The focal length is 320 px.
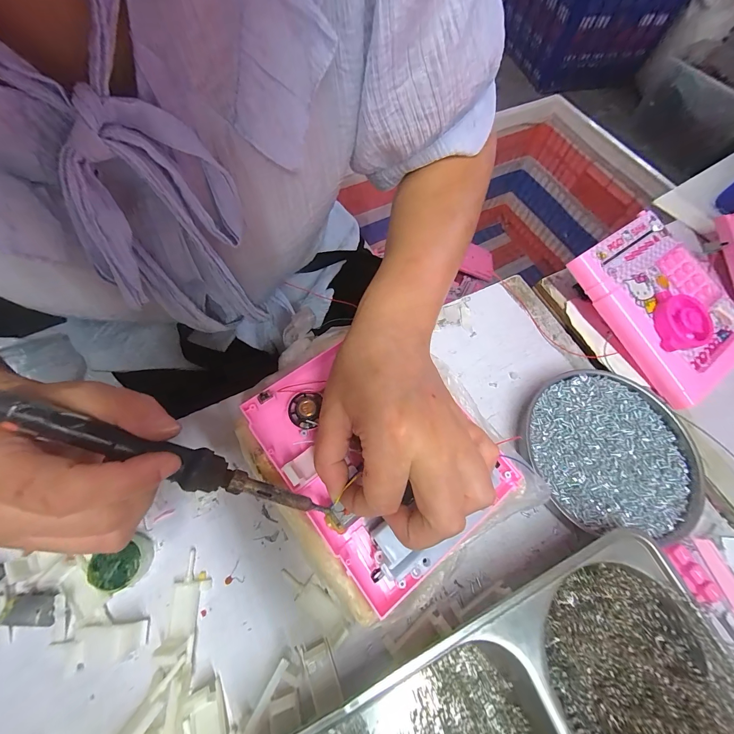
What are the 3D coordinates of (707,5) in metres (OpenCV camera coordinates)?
(1.513, -1.610, 1.444)

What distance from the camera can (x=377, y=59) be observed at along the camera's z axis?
184mm

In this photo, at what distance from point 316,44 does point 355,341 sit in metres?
0.156

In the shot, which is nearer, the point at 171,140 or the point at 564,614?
the point at 171,140

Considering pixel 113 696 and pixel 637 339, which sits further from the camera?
pixel 637 339

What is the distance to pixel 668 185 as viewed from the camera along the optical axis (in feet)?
2.639

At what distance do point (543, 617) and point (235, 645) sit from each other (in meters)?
0.198

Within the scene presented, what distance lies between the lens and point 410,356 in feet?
0.643

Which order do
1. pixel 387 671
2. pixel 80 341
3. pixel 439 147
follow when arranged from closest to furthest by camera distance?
pixel 387 671, pixel 439 147, pixel 80 341

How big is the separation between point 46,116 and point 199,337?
21.3 cm

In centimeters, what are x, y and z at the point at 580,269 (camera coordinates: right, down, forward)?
(19.5, -8.9, 29.7)

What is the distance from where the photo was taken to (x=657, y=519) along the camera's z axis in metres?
0.244

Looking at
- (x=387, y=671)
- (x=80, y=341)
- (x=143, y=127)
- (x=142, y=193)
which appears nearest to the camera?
(x=143, y=127)

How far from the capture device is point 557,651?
191 millimetres

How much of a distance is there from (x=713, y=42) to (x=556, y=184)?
147.4 centimetres

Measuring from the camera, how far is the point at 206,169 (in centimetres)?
19.0

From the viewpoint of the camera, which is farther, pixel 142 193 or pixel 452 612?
pixel 452 612

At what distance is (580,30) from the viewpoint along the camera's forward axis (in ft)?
5.287

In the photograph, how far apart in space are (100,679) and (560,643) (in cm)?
28.3

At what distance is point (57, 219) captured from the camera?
0.560ft

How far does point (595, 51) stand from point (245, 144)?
7.914 feet

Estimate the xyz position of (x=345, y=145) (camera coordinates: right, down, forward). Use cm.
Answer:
(-1.6, -16.2, 23.8)

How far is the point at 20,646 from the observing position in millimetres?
207
